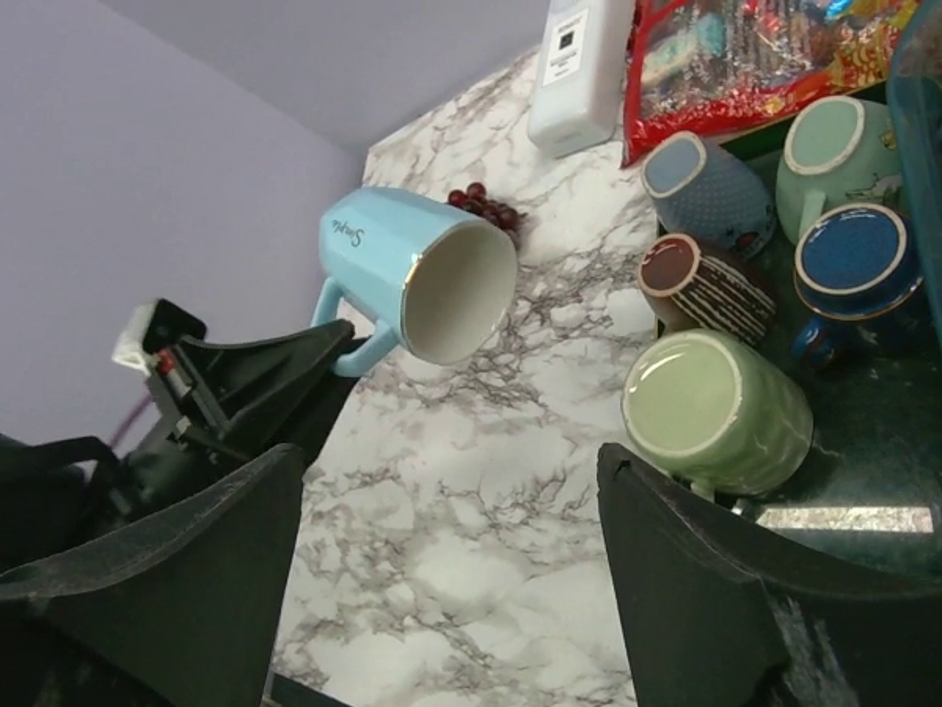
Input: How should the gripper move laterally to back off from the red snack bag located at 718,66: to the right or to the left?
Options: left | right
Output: left
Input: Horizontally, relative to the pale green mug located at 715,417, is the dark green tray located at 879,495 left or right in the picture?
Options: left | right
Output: right
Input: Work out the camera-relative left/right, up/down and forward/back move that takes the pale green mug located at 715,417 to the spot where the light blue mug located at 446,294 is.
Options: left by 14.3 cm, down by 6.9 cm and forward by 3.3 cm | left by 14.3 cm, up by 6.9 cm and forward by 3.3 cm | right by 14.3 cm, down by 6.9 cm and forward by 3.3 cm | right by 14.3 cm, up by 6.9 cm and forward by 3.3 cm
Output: left by 14.3 cm, up by 6.9 cm and forward by 3.3 cm
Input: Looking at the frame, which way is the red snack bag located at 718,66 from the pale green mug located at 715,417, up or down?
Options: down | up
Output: up
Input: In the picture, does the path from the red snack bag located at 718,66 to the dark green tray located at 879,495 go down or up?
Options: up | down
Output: down
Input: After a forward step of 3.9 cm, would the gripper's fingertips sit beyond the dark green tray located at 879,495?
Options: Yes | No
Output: No
